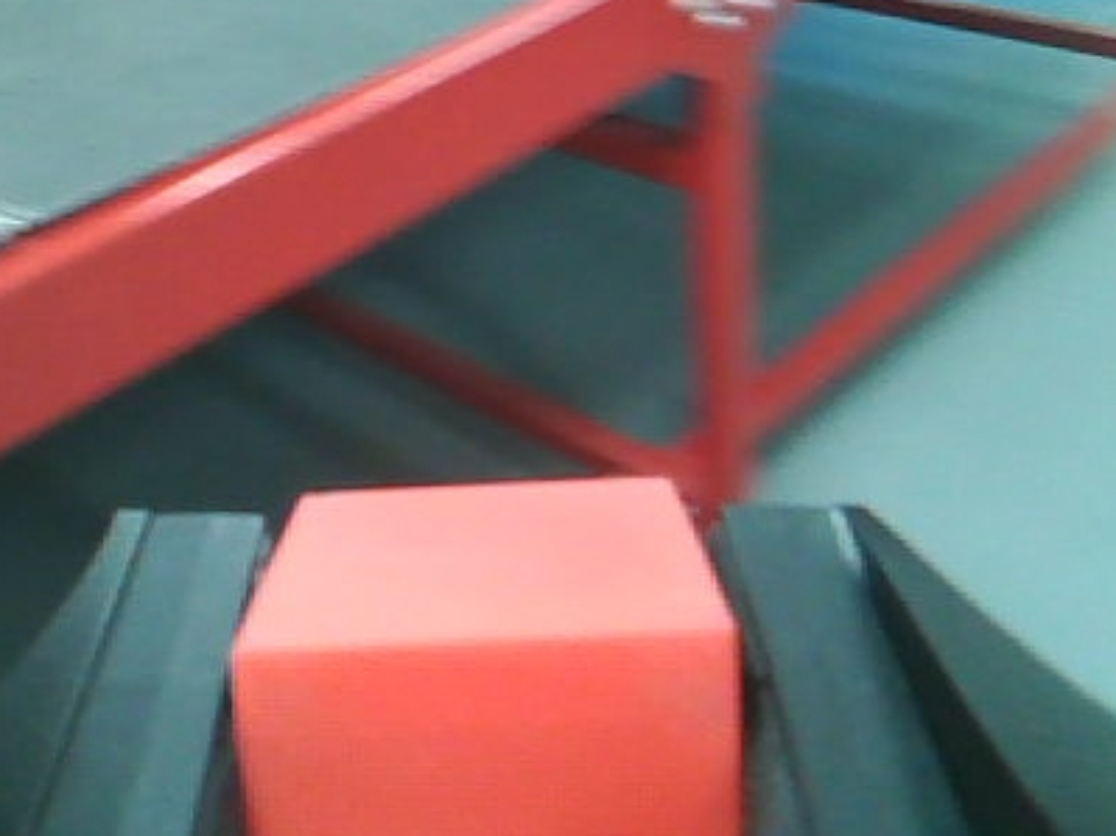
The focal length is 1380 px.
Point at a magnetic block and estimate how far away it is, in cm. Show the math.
Location: (490, 705)
Opposite edges: (236, 721), (739, 708)
Apparent size = √((739 - 236)² + (721 - 708)²) = 503 px
Real size ≈ 3.4 cm
Distance from the camera = focal length × real size / apparent size = 1380 × 3.4 / 503 = 9.3 cm
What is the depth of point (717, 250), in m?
1.258
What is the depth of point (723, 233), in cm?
125.3
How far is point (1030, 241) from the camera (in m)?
1.997
